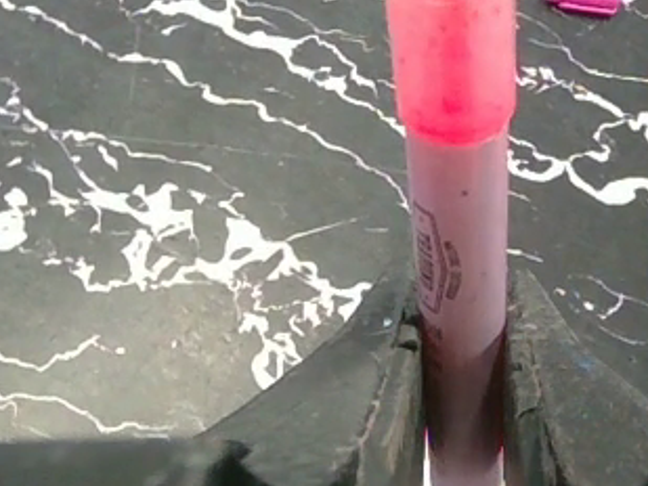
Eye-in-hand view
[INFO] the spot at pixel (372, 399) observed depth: 91 millimeters
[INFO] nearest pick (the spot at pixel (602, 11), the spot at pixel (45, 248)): the spot at pixel (45, 248)
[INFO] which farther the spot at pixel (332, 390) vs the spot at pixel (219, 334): the spot at pixel (219, 334)
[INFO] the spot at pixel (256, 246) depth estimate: 358 millimeters
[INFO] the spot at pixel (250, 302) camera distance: 348 millimeters
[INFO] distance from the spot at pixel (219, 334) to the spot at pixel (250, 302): 17 millimeters
